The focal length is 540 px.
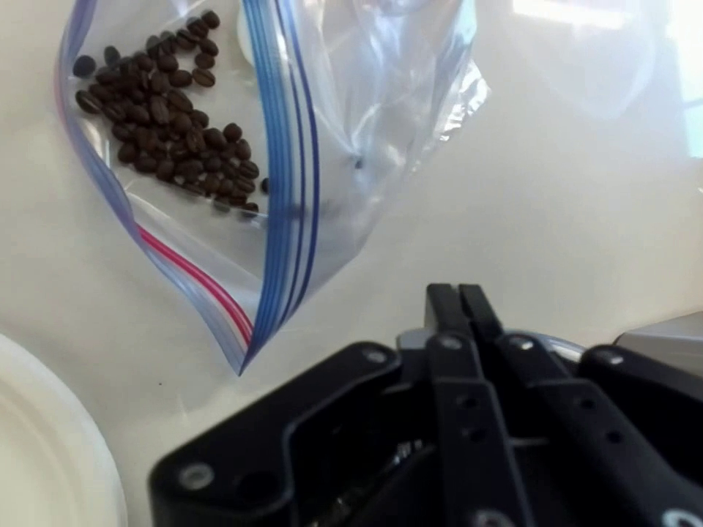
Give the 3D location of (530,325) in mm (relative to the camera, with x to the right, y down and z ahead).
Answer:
(133, 46, 397)

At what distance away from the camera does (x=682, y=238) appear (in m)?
0.528

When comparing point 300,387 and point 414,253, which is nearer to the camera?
point 300,387

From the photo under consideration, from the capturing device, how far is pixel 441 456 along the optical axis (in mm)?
82

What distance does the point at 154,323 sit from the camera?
247 mm

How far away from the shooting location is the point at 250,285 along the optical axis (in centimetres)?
26.8

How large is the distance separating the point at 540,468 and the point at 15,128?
0.756ft

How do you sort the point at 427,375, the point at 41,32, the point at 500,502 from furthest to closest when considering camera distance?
the point at 41,32 > the point at 427,375 > the point at 500,502

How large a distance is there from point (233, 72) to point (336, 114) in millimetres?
110

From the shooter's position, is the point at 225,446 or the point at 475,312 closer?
the point at 225,446

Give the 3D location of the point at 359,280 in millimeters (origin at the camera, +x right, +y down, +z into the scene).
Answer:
(5, 10, 313)

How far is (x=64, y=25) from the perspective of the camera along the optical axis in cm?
23.0

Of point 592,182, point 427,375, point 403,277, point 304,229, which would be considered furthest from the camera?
point 592,182

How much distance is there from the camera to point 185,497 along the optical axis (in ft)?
0.264

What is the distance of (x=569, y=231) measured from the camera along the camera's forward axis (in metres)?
0.427

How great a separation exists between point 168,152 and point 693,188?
52.2cm

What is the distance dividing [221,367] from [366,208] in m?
0.116

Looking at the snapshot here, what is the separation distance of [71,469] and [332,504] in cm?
15.0

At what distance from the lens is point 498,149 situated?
0.384 metres

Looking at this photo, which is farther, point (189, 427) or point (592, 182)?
point (592, 182)

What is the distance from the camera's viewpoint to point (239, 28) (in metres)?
0.268

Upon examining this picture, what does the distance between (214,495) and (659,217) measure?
0.530 m

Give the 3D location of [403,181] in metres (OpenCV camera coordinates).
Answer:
(0.032, -0.051, 0.334)
